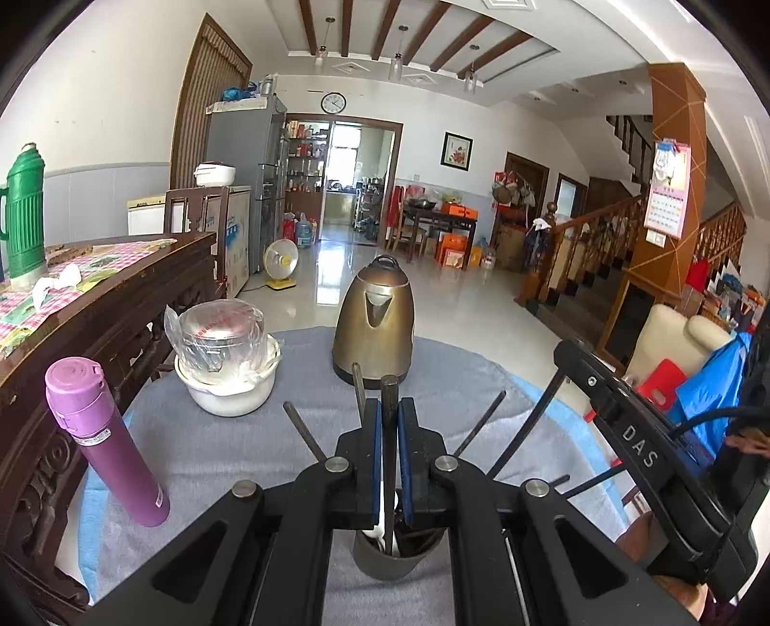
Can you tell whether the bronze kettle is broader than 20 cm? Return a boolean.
False
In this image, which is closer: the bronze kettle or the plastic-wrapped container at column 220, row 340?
plastic-wrapped container
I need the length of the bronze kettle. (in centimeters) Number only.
24.0
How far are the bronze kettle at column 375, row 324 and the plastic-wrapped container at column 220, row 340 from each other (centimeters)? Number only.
24.7
